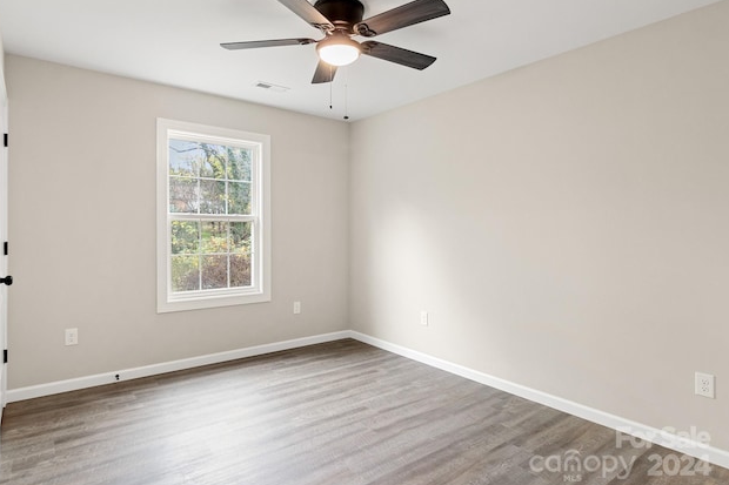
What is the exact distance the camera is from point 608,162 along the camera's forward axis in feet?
9.04

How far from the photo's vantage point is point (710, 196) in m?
2.34

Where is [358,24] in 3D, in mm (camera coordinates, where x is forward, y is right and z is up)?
(2196, -34, 1143)

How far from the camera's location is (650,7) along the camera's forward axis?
2.38m

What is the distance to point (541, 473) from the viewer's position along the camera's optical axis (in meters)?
2.19

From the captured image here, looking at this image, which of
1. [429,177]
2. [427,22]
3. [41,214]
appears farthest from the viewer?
[429,177]

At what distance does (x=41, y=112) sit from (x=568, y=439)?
4308 mm

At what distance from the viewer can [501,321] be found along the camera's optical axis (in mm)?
3385

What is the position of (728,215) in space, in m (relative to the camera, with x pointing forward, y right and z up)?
(2.29, 1.97, 0.15)

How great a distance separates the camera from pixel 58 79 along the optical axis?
10.5 feet

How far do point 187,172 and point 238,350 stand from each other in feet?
5.84

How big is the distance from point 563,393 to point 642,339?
68cm

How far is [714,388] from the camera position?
2.34 metres

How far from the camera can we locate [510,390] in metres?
3.29

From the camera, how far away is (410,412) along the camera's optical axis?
2916mm

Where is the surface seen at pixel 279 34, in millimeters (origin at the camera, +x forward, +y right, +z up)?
(2747, -559, 1363)

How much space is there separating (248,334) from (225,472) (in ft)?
6.84

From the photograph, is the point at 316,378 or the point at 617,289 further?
the point at 316,378

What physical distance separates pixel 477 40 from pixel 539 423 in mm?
2572

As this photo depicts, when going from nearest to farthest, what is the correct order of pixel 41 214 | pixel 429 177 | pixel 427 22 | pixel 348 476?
1. pixel 348 476
2. pixel 427 22
3. pixel 41 214
4. pixel 429 177

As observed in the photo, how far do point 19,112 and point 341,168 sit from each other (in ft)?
9.55

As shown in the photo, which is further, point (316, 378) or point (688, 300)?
point (316, 378)

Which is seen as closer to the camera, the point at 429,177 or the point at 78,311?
the point at 78,311
